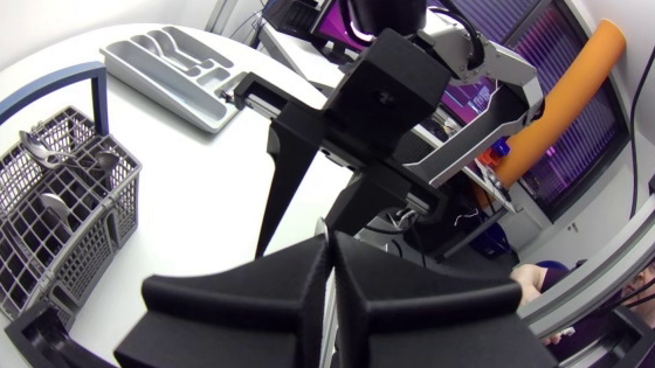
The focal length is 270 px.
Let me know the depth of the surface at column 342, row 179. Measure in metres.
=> I'd estimate 0.629 m.
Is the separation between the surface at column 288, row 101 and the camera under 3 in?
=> nope
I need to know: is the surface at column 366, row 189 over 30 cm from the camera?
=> nope
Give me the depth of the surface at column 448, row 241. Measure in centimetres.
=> Roughly 175.5 cm from the viewpoint.
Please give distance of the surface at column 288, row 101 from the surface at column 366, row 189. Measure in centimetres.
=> About 7.2 cm, straight-line.
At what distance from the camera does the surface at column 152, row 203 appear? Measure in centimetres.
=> Somewhere near 32.3 cm.
